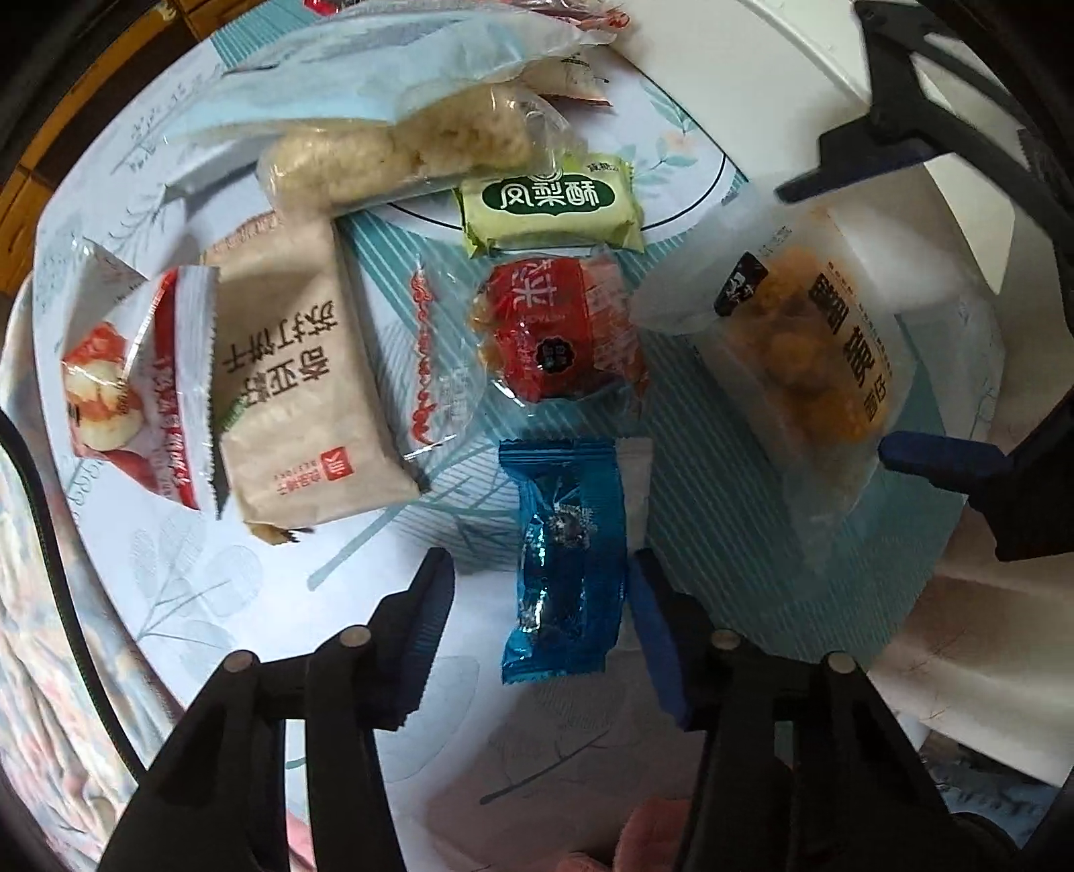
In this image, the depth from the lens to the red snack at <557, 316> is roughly 11cm.
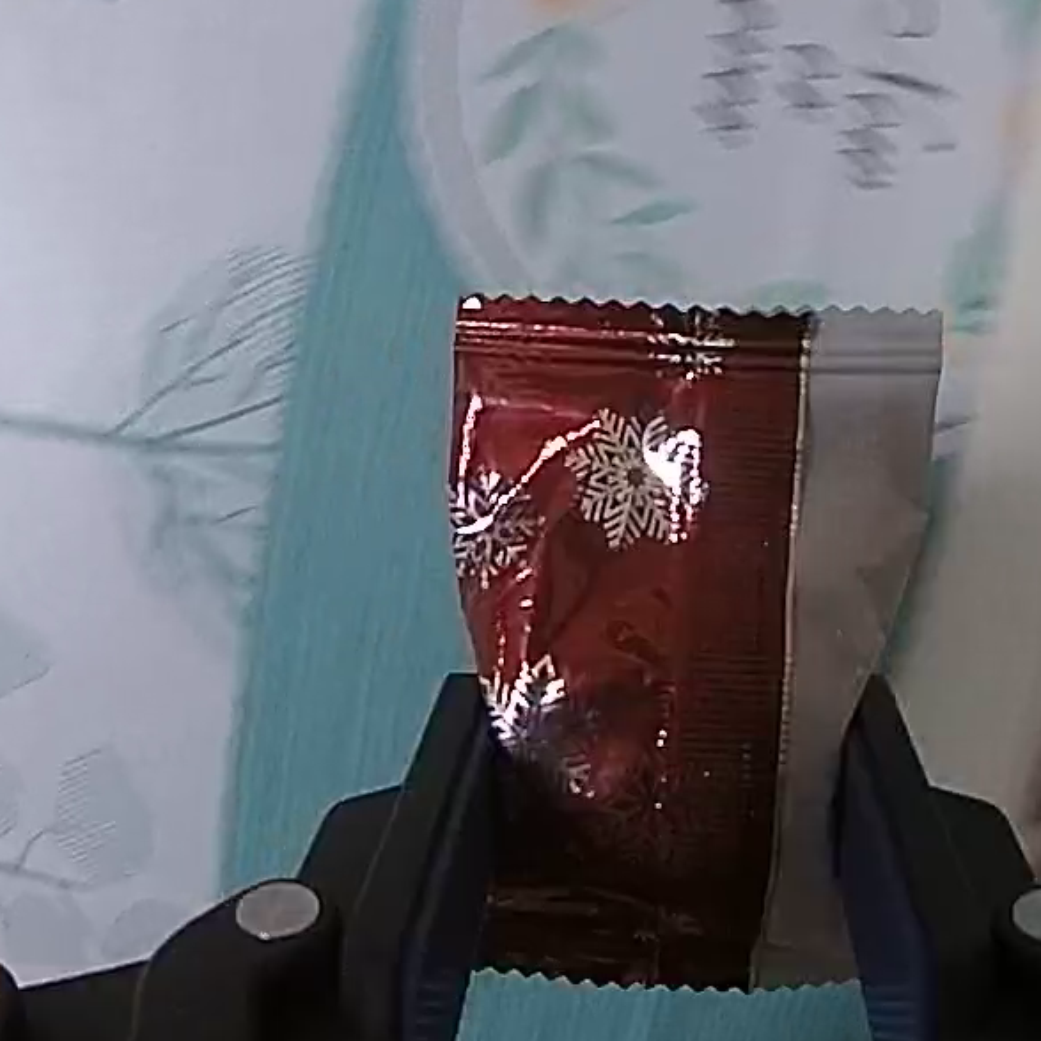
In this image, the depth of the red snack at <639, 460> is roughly 10cm.
